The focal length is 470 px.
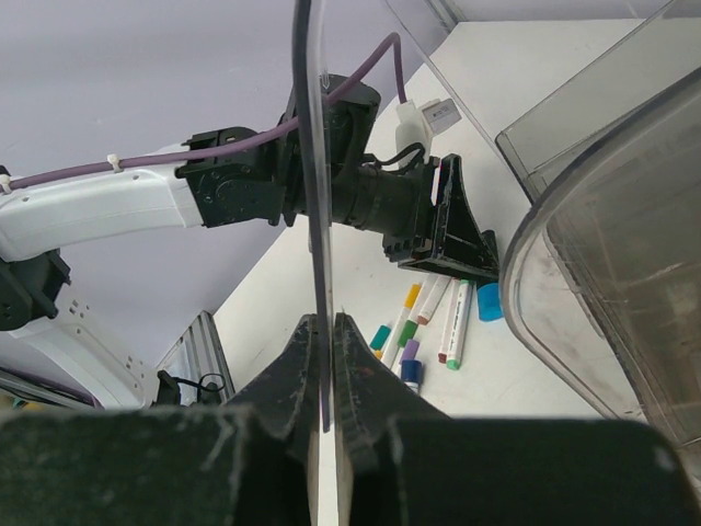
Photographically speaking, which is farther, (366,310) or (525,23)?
(525,23)

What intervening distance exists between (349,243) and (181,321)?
1.364 ft

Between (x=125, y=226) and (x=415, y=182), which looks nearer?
(x=125, y=226)

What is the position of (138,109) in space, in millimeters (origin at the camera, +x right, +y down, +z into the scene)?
(-328, -238, 718)

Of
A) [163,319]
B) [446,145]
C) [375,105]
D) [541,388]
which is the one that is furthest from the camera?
[163,319]

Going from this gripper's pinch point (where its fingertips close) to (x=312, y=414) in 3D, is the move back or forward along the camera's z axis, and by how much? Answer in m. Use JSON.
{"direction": "back", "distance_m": 0.077}

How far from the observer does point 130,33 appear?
0.668m

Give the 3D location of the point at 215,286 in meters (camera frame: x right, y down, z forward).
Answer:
(-0.261, 0.045, 0.900)

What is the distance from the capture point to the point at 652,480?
32mm

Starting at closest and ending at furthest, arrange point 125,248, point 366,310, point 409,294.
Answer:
1. point 409,294
2. point 366,310
3. point 125,248

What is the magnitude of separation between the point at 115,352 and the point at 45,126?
0.386 meters

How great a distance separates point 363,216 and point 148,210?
0.182 metres

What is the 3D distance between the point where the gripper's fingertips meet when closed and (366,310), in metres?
0.458

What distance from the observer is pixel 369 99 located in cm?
37.3

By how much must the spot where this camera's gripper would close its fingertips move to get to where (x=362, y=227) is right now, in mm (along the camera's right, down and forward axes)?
(17, -52, 289)

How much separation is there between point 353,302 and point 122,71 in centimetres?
48.3

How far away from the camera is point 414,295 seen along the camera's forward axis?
0.553m

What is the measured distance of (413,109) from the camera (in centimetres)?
45.4

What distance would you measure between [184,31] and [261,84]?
0.137 m

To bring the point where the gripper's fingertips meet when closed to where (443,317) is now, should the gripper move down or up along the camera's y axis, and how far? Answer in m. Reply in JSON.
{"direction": "down", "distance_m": 0.040}

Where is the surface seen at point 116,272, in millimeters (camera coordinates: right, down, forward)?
(-417, 17, 824)

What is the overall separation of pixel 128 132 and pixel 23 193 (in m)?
0.385

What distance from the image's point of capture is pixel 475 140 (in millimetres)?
640

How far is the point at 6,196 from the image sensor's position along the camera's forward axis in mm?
380

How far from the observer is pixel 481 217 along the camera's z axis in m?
0.558

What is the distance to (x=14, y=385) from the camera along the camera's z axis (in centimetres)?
82.7
